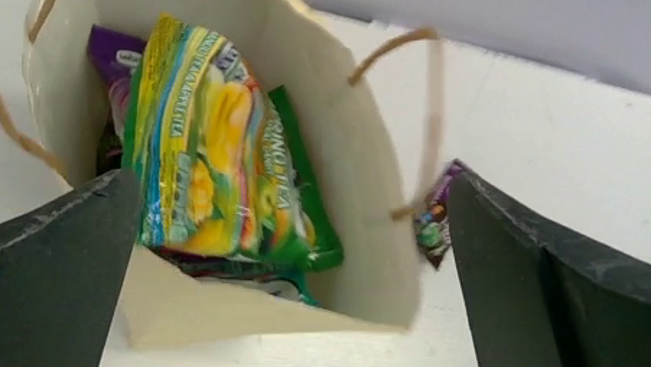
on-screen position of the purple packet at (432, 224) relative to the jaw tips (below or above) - Below
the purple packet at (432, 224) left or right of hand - Right
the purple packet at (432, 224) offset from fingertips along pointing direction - 190 millimeters
